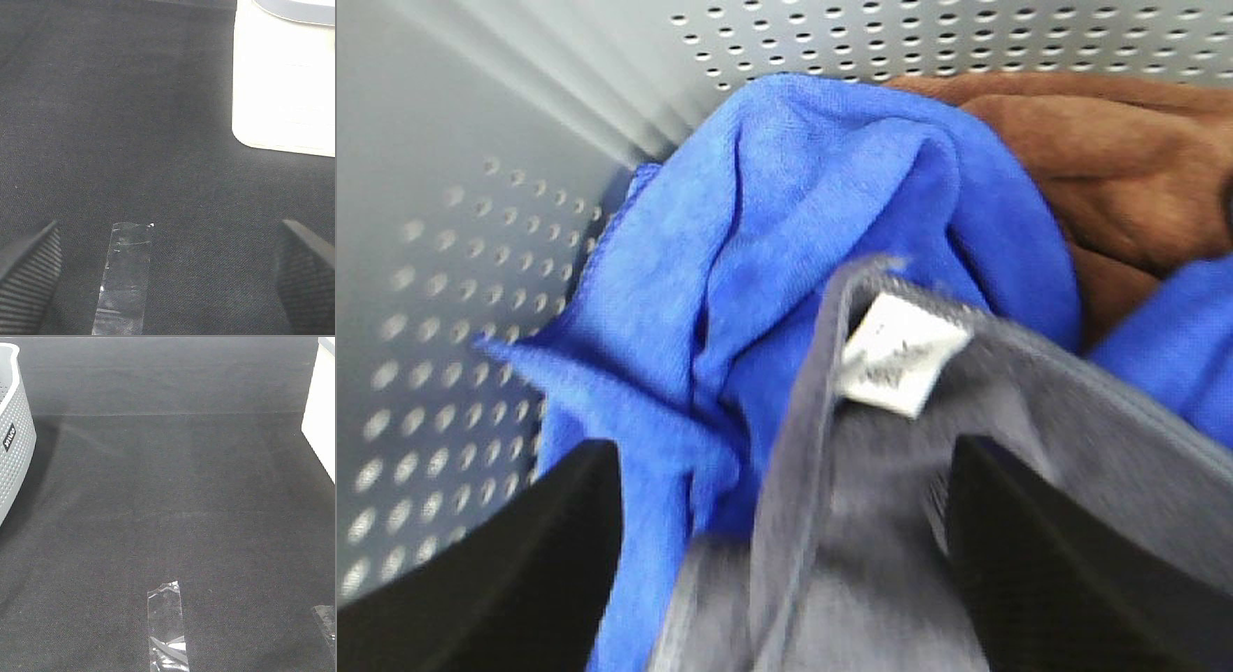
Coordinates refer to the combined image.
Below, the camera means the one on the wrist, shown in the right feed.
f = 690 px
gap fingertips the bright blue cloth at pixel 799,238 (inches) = 3.5
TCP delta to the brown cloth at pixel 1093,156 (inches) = right: 3.7, up: 1.6, forward: 4.3
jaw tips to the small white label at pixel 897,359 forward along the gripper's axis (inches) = 2.0
